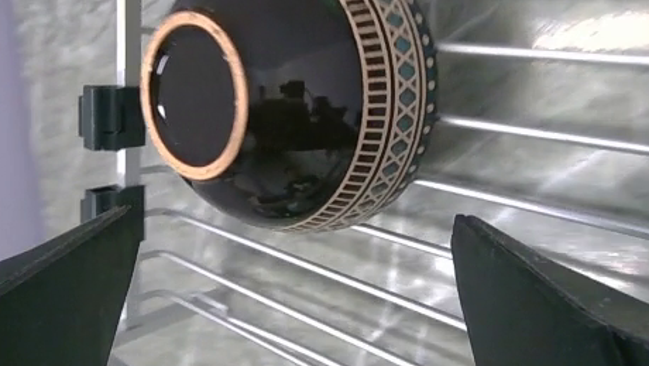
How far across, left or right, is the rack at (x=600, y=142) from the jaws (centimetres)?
10.7 centimetres to the right
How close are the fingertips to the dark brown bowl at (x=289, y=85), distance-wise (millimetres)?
about 40 millimetres
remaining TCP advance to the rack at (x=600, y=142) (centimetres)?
about 4.9 centimetres
